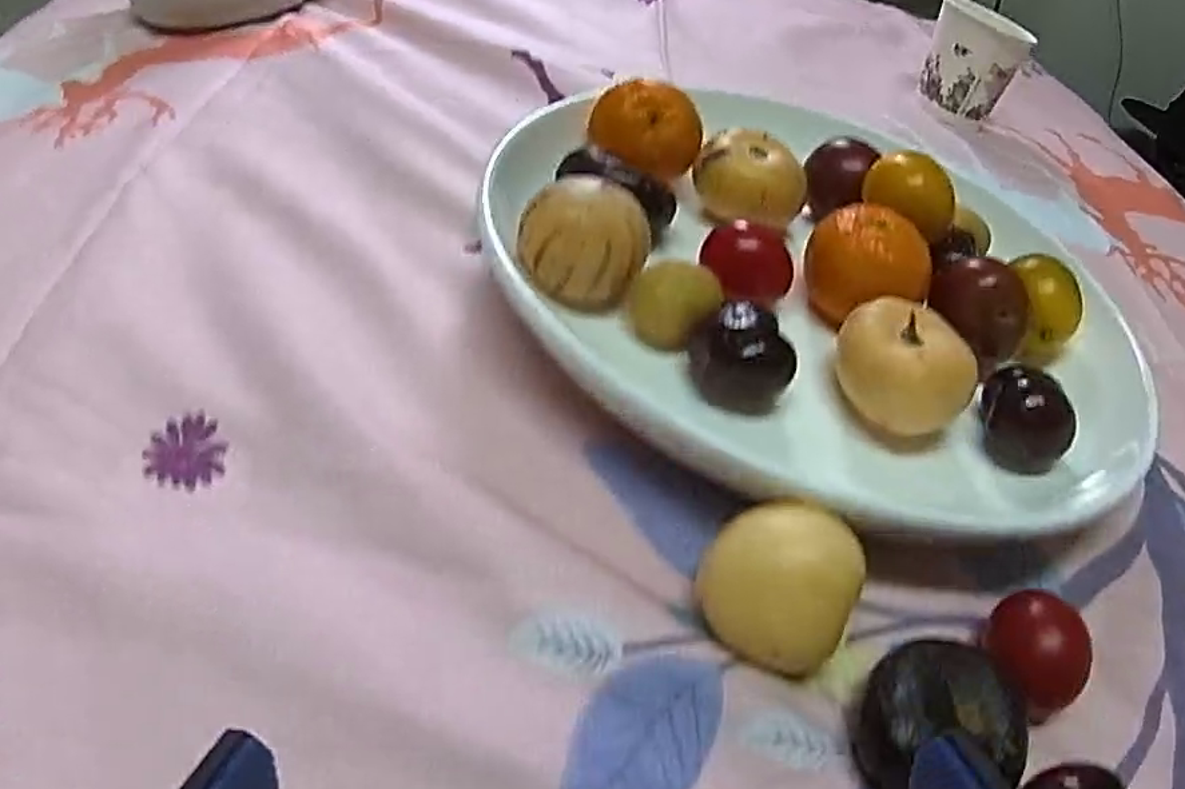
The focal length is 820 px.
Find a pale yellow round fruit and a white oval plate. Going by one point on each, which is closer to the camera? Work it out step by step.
Pale yellow round fruit: at (779, 582), depth ≈ 17.7 cm
White oval plate: at (1084, 493), depth ≈ 22.0 cm
Compare the depths: 17.7 < 22.0
Closer to the camera: pale yellow round fruit
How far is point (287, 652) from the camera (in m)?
0.172
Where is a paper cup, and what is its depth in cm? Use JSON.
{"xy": [979, 47], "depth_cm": 43.4}
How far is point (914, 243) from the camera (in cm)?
26.0
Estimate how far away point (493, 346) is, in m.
0.250
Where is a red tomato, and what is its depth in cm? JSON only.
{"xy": [1040, 644], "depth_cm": 18.1}
